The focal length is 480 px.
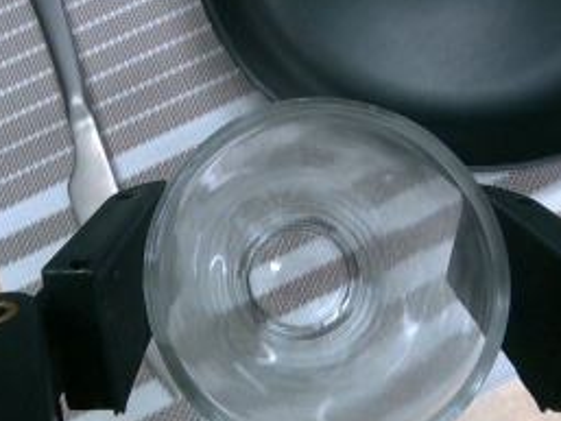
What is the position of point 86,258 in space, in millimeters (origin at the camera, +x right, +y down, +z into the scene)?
(-30, 7, 72)

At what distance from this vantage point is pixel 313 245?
182 millimetres

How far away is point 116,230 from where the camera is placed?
8.1cm

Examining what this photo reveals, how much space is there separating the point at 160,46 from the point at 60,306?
0.528 ft

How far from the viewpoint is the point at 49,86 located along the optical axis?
0.204 m

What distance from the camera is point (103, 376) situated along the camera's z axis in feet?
0.246

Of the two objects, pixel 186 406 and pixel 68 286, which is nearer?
pixel 68 286

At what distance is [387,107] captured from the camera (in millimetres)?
191

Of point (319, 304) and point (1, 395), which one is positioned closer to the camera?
point (1, 395)

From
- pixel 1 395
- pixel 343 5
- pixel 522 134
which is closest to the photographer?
pixel 1 395

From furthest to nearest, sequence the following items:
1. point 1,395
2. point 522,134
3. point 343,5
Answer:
point 343,5 > point 522,134 > point 1,395

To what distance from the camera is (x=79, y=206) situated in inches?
7.63

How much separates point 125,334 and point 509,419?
0.528 ft

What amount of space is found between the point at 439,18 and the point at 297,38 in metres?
0.060

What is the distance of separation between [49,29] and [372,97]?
0.473ft

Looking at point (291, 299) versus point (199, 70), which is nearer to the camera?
point (291, 299)

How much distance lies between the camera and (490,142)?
0.174m

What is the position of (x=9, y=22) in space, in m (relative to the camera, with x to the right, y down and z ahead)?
(-0.122, -0.085, 0.209)

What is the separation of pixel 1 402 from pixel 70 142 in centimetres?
16.6

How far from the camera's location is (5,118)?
0.202 meters

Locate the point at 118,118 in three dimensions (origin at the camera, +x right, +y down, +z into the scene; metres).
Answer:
(-0.069, -0.039, 0.201)

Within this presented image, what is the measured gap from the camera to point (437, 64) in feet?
0.634

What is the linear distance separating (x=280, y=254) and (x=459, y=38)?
0.380ft
